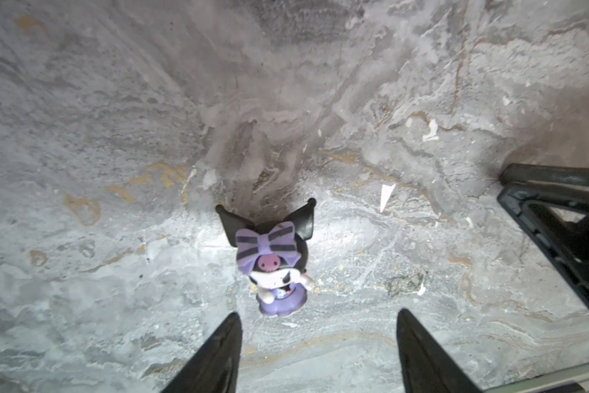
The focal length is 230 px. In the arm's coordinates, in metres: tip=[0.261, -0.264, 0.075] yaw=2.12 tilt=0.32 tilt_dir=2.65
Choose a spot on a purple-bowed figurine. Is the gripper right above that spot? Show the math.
Purple-bowed figurine: pixel (273, 264)
Going straight down, the gripper lands at: (303, 272)
Gap right in the picture: about -0.015 m
Gap up in the picture: about 0.009 m
Picture right, in the arm's axes = (cos(yaw), sin(yaw)) = (cos(2.12), sin(2.12)) = (-0.522, 0.853)
Picture up, in the arm's axes = (-sin(yaw), cos(yaw)) = (-0.853, -0.522)
Move = gap right * picture right + gap up * picture up = -0.015 * (-0.522, 0.853) + 0.009 * (-0.853, -0.522) = (0.000, -0.017) m
Target = tip + move = (0.261, -0.264) + (0.000, -0.017) = (0.261, -0.281) m
Length of the move = sqrt(0.000^2 + (-0.017)^2) = 0.017 m
Lined up (within 0.02 m)? 0.017 < 0.02, so yes
